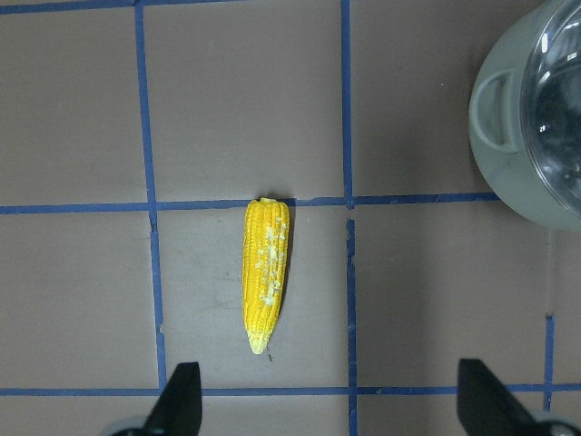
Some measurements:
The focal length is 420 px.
Measure the width of the corn located at (267, 222) from the image.
1.8 inches
Length of the corn located at (267, 222)?
7.1 inches
